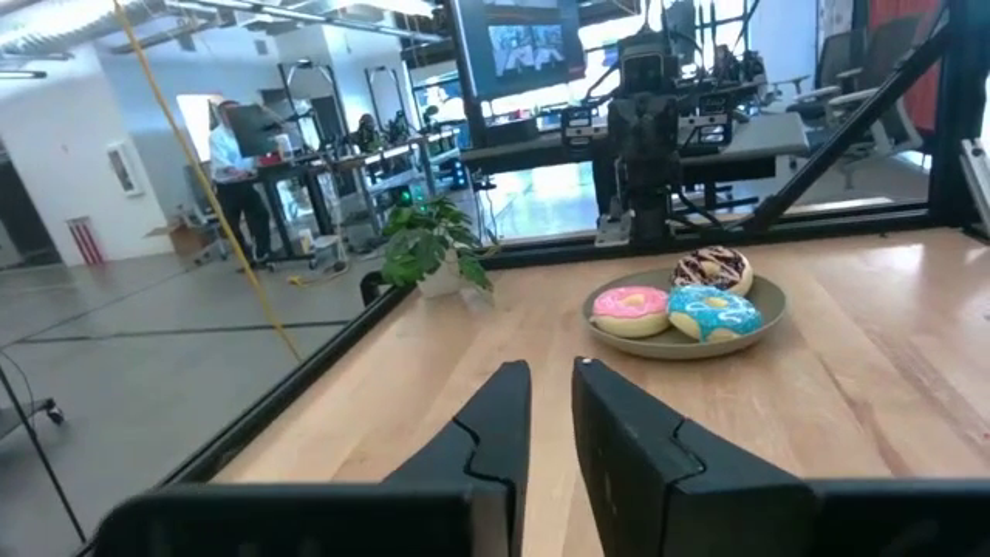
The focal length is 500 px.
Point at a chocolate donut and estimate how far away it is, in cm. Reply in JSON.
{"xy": [716, 268], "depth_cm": 53.6}
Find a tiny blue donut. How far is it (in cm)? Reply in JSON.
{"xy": [713, 314], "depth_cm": 44.7}
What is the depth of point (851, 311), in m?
0.47
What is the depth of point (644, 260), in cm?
72.0
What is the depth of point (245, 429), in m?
0.46
